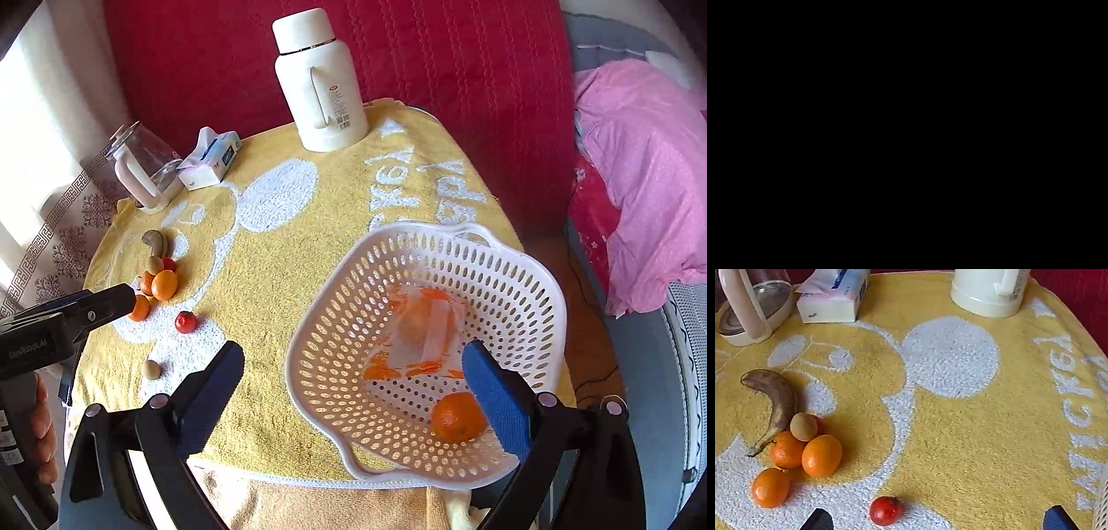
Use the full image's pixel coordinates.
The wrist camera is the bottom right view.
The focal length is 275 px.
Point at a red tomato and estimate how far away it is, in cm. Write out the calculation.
Position in the image: (886, 510)
Edge pixels: (868, 511), (903, 511)
Size in pixels = 903 - 868 = 35 px
Actual size ≈ 3.1 cm
Depth = focal length * actual size / size in pixels = 275 * 3.1 / 35 = 24.4 cm
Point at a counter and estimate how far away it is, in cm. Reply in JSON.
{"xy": [985, 416], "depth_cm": 31.4}
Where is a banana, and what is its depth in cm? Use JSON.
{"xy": [774, 403], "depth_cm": 27.7}
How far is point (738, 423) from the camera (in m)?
0.281
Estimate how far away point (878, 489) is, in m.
0.262
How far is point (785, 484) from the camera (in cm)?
23.4
